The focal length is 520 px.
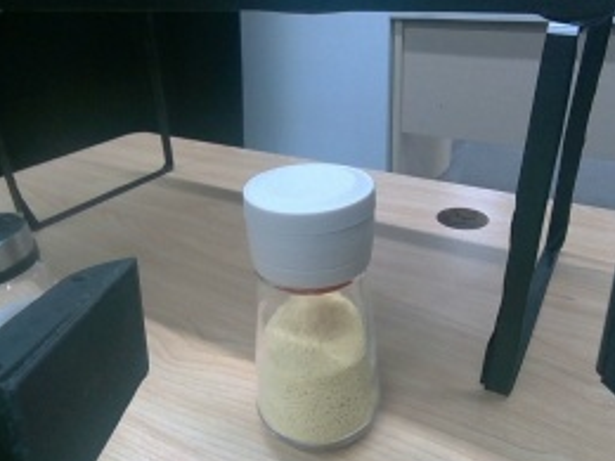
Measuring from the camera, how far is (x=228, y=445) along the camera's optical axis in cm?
30.7

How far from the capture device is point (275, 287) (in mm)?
259

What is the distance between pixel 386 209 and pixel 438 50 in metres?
1.211

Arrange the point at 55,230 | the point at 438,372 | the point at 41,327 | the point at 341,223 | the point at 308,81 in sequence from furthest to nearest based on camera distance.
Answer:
the point at 308,81
the point at 55,230
the point at 438,372
the point at 341,223
the point at 41,327

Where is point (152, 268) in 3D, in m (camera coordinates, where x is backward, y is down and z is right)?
(-0.517, 0.038, -0.154)

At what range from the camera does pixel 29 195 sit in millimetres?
715

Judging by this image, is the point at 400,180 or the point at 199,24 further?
the point at 199,24

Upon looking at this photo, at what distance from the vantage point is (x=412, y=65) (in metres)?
1.729

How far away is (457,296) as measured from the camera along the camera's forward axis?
0.449 meters

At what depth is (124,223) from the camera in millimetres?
620

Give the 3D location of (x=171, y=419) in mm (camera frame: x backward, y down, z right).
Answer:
(-329, 121, -87)

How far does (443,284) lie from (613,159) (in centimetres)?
134.7

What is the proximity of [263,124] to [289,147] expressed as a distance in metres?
0.147

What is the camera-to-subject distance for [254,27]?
196.1 cm

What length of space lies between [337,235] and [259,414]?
0.510 ft

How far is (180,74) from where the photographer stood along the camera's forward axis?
1.316 meters

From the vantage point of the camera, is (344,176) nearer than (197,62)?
Yes

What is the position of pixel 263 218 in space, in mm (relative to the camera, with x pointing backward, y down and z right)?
(-237, -5, -20)

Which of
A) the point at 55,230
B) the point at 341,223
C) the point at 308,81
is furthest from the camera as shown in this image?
the point at 308,81

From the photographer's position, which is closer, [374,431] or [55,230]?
[374,431]

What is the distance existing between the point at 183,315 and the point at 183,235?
163 mm

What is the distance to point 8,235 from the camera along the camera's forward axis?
1.011ft

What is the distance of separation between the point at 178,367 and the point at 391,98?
1569mm
